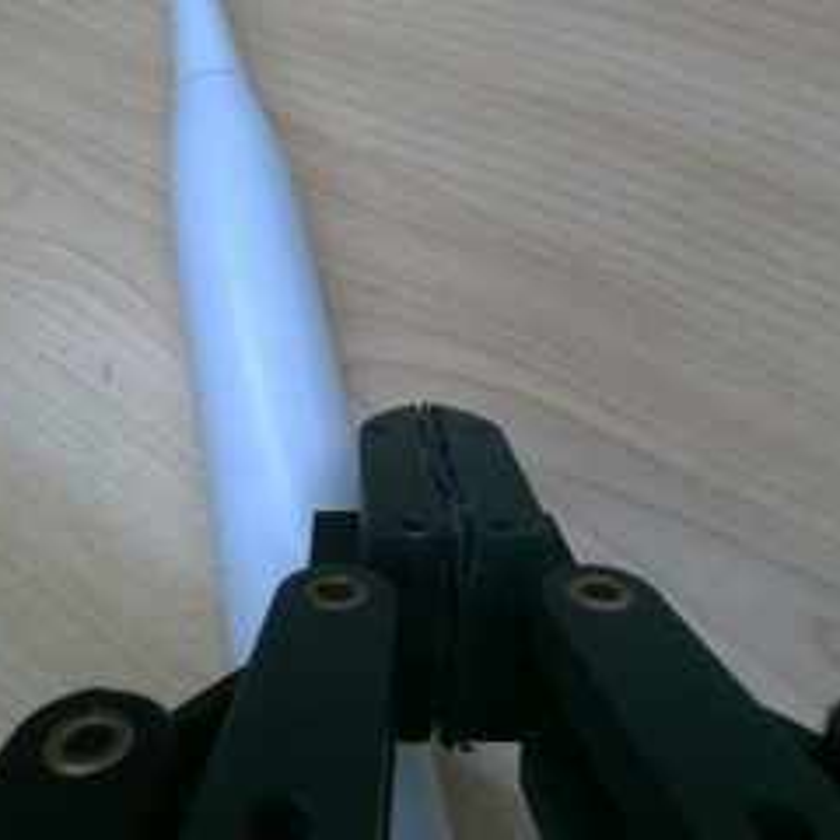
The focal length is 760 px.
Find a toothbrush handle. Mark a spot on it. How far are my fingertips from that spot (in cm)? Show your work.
Where the fingertips would meet: at (418, 478), depth ≈ 11.2 cm
Toothbrush handle: at (257, 351), depth ≈ 12.7 cm
Forward = object depth - fingertip depth = 12.7 - 11.2 = 1.5 cm
Right of the fingertips ≈ -2.6 cm
Down from the fingertips ≈ -2.0 cm
Total distance = √(forward² + right² + down²) = √(1.5² + (-2.6)² + (-2.0)²) = 3.6 cm
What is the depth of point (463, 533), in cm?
7.9
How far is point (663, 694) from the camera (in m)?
0.06
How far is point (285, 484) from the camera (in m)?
0.12
